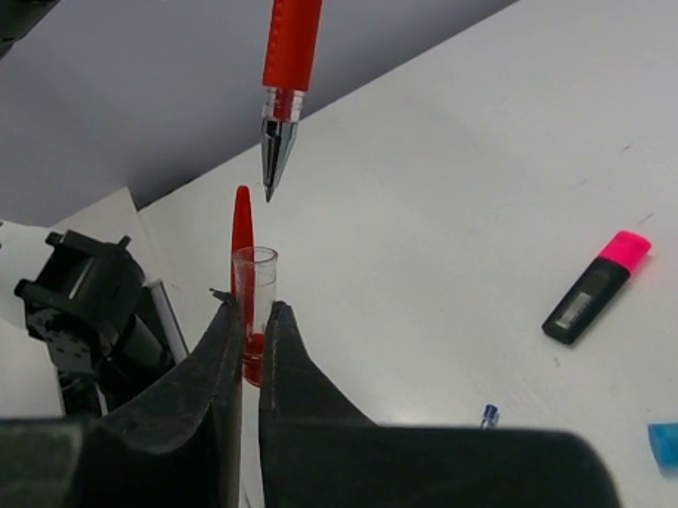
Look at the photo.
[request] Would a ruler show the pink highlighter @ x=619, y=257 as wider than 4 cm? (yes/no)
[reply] No
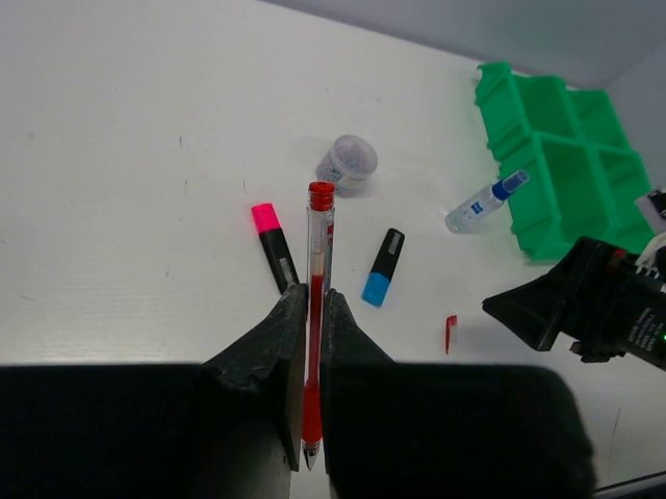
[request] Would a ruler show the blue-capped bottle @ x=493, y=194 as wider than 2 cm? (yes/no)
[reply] Yes
